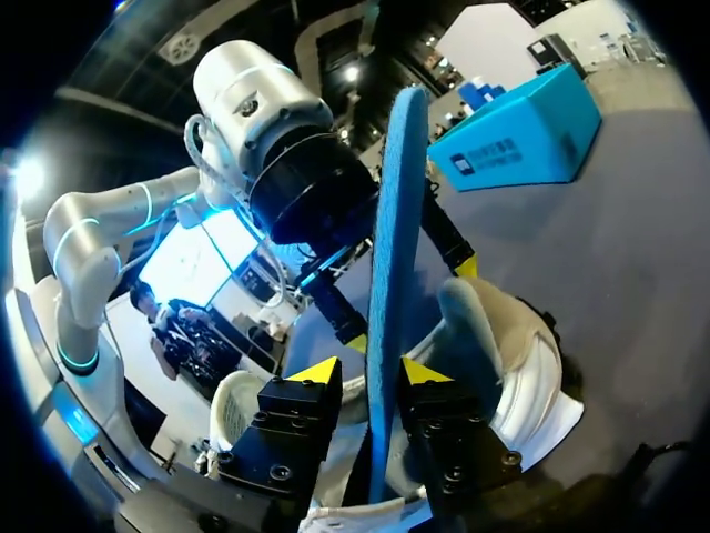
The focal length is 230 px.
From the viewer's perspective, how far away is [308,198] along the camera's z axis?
0.334 feet

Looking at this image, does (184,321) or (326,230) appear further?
(184,321)

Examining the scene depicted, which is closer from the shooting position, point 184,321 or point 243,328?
point 184,321

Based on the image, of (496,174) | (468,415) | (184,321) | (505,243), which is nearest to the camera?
(468,415)

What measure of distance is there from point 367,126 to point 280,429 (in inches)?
291.08

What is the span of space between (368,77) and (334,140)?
24.846ft

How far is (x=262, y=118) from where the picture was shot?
0.13 m

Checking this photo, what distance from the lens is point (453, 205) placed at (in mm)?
524

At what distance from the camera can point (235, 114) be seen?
0.13m

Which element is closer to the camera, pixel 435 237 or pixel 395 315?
pixel 395 315

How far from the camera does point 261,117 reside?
13.0 cm

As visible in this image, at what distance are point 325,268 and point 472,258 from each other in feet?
0.37

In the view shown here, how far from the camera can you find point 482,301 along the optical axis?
8.3 centimetres

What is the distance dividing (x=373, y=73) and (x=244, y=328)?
23.700ft

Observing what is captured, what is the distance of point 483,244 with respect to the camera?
0.32m

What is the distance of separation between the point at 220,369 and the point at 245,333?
1941 mm

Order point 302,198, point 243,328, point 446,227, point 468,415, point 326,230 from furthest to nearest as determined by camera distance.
point 243,328 > point 446,227 > point 326,230 > point 302,198 > point 468,415

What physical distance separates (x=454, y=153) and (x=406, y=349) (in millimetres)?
419

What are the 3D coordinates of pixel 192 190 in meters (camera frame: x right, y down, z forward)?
(-0.440, -0.205, 0.427)

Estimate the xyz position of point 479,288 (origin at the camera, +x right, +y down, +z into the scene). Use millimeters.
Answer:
(44, 6, 88)

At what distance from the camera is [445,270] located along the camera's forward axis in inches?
13.76

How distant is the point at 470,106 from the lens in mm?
2716

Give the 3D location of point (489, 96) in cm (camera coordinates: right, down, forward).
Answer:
(181.7, -269.8, 244.4)
